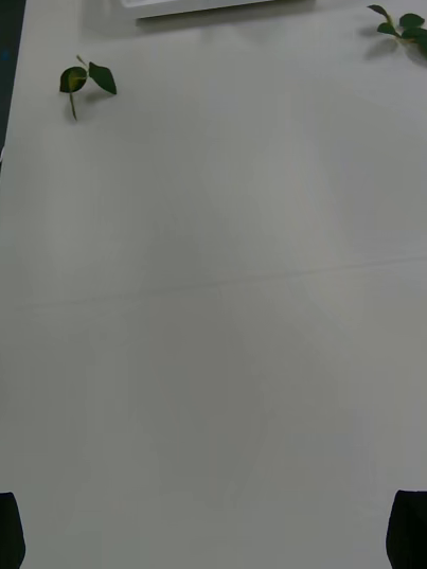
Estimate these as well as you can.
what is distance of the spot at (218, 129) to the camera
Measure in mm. 590 millimetres
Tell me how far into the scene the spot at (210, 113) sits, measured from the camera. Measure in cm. 60.5 centimetres
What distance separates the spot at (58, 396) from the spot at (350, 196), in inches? 16.2 inches
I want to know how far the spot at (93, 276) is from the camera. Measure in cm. 49.4 centimetres
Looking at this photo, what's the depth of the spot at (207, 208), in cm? 52.9 centimetres
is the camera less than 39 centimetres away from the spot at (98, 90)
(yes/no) no
